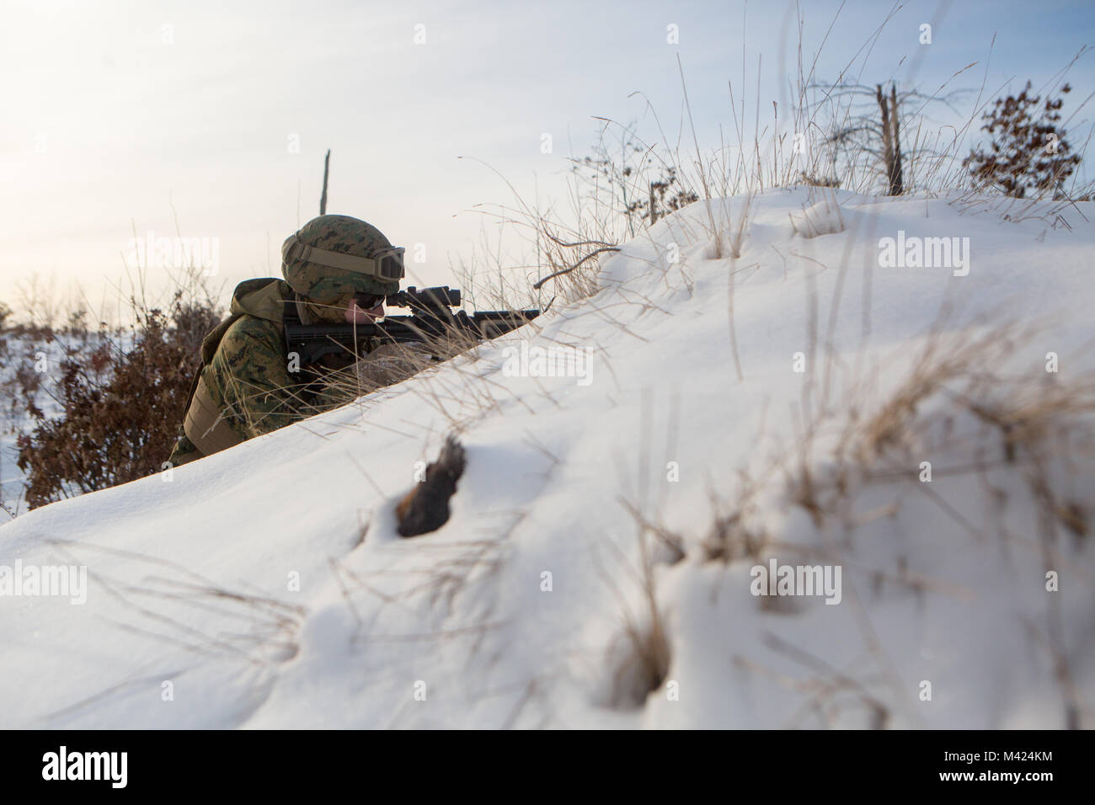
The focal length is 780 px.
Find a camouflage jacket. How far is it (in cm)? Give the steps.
Location: (252, 378)
Opposite edges: (175, 466), (291, 290)
Size in pixels = √((291 - 175)² + (466 - 290)²) = 211 px
Physical size ≈ 48.3 cm
Distance = focal length × physical size / size in pixels = 780 × 48.3 / 211 = 178.5 cm
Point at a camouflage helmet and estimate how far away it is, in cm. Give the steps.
Location: (340, 259)
Opposite edges: (281, 257), (402, 264)
Size in pixels = √((402 - 281)² + (264 - 257)²) = 121 px
Physical size ≈ 28.7 cm
Distance = focal length × physical size / size in pixels = 780 × 28.7 / 121 = 185.0 cm
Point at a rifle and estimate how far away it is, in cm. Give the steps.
Location: (400, 327)
Opposite edges: (285, 339), (537, 311)
Size in pixels = √((537 - 285)² + (339 - 311)²) = 254 px
Physical size ≈ 57.3 cm
Distance = focal length × physical size / size in pixels = 780 × 57.3 / 254 = 176.0 cm
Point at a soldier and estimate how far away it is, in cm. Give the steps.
Location: (259, 349)
Opposite edges: (179, 465), (379, 230)
Size in pixels = √((379 - 179)² + (465 - 230)²) = 309 px
Physical size ≈ 71.7 cm
Distance = focal length × physical size / size in pixels = 780 × 71.7 / 309 = 181.0 cm
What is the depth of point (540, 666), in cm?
71.0
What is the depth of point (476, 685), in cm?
71.6
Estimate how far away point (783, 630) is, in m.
0.676
